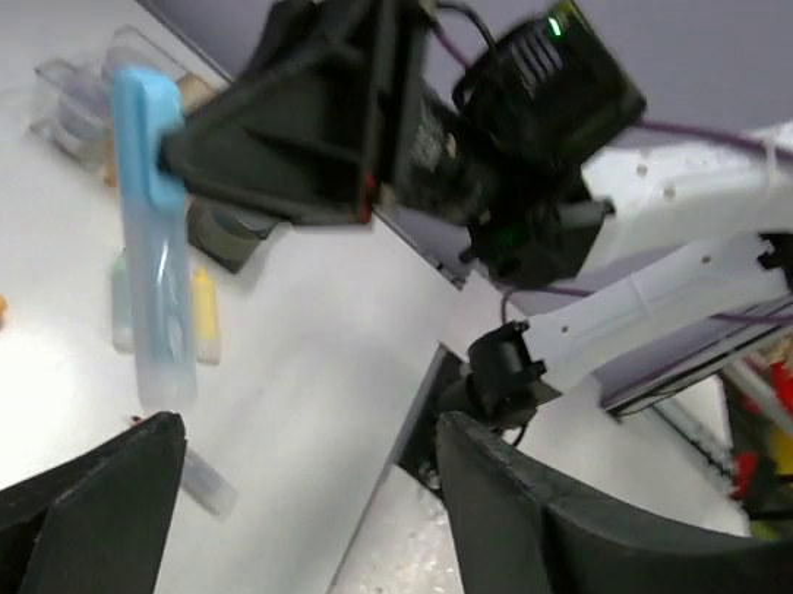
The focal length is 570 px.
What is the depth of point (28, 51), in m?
0.582
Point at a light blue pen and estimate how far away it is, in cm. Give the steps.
Location: (147, 101)
Endpoints: (125, 241), (187, 236)
Apparent span = sqrt((187 - 125)^2 + (241 - 236)^2) = 62 px
Real span: about 2.1 cm
Depth = focal length * real span / apparent span = 570 * 2.1 / 62 = 19.3 cm
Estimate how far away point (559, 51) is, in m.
0.250
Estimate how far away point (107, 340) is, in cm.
46.8
